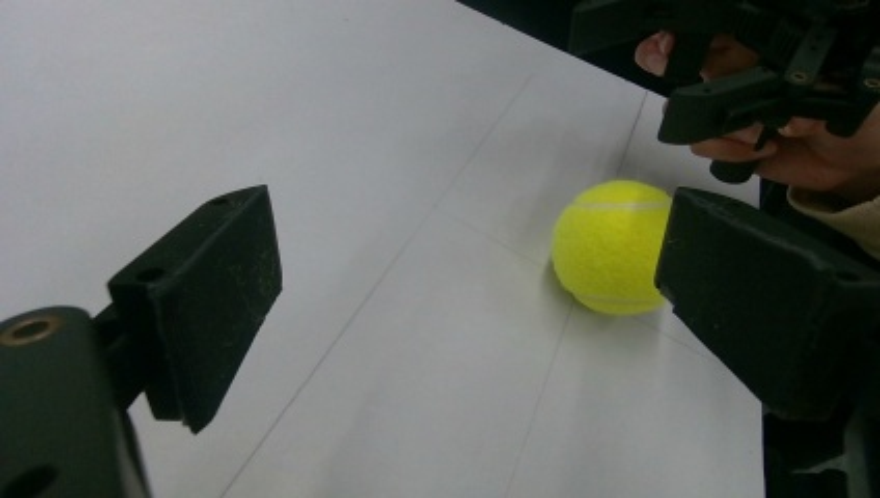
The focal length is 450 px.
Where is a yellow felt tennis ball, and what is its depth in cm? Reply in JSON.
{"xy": [609, 229], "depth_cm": 20.0}
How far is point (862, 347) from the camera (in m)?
0.067
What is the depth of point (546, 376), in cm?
21.1
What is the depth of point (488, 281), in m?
0.237
